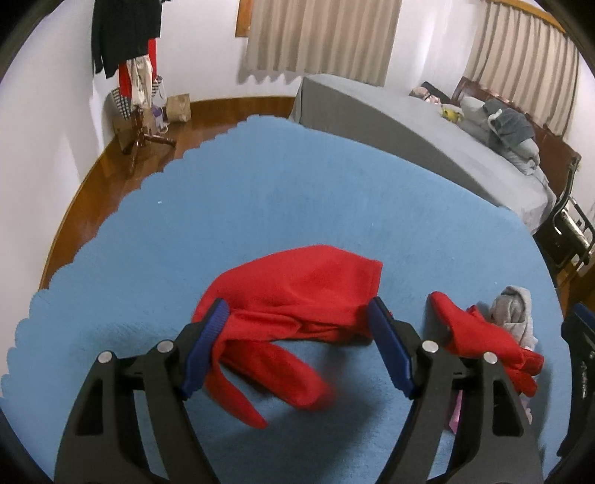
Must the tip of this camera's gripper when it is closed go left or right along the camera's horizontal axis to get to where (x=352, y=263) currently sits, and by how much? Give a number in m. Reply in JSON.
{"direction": "right", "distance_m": 0.037}

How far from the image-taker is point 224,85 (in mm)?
1668

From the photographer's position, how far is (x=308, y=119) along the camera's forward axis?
1.574m

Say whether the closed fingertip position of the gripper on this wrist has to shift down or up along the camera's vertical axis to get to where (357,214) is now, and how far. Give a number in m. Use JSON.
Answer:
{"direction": "up", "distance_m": 0.064}

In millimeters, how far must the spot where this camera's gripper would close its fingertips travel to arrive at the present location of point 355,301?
37

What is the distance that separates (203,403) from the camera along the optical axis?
3.67 inches

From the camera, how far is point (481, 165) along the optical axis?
62.6 centimetres

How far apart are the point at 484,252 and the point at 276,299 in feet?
0.811

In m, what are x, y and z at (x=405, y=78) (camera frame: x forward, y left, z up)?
(2.135, -1.370, 2.135)

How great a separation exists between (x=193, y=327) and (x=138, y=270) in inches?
3.79

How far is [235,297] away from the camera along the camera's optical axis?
0.128m

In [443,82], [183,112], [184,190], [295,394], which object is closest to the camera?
[295,394]

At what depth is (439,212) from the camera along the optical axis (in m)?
0.242

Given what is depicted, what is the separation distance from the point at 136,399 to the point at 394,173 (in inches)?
14.07

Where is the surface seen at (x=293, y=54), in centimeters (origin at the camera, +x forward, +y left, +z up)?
(157.9, 5.7, 175.9)

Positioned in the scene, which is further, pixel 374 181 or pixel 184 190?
pixel 374 181

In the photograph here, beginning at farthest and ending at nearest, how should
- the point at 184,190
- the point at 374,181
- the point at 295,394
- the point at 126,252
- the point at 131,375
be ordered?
1. the point at 374,181
2. the point at 184,190
3. the point at 126,252
4. the point at 295,394
5. the point at 131,375

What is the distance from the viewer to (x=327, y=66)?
1773 mm

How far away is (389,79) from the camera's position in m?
2.108

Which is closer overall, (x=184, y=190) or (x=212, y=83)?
(x=184, y=190)

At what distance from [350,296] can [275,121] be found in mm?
347

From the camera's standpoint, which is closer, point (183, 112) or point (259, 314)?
point (259, 314)

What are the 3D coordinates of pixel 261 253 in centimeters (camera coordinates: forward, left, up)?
(16.9, 2.8, -0.7)

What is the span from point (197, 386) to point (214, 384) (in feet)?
0.133

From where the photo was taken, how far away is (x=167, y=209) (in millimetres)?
187

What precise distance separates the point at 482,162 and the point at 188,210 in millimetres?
1017

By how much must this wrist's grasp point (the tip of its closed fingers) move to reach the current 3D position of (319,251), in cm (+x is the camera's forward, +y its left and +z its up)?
(2.8, -1.4, 3.0)
